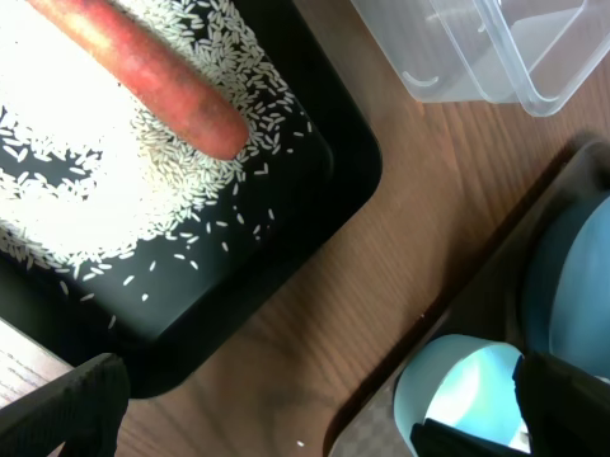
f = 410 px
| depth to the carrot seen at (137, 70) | 18.6 cm |
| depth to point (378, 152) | 23.1 cm |
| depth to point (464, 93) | 24.2 cm |
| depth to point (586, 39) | 23.1 cm |
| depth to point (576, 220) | 33.9 cm |
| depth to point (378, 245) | 29.8 cm |
